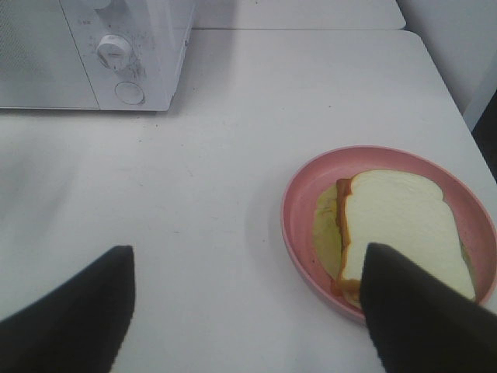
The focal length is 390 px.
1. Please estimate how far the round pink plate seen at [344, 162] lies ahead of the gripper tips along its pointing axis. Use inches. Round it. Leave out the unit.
13
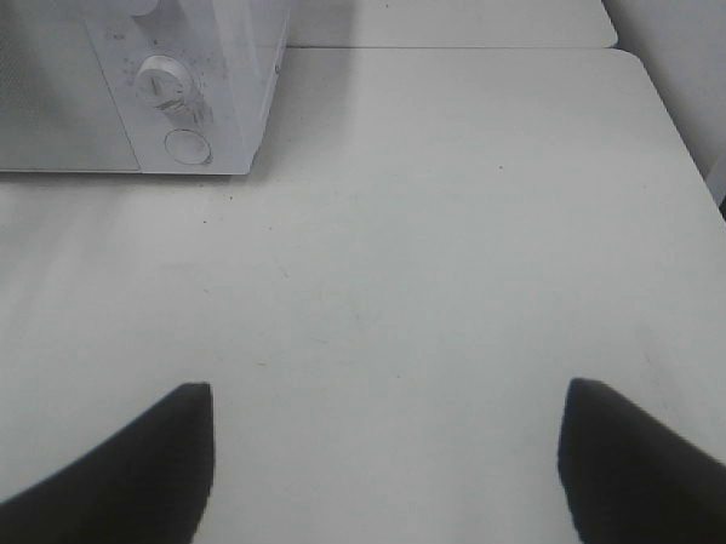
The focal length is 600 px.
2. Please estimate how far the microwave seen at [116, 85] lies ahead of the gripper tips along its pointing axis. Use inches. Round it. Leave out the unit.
15
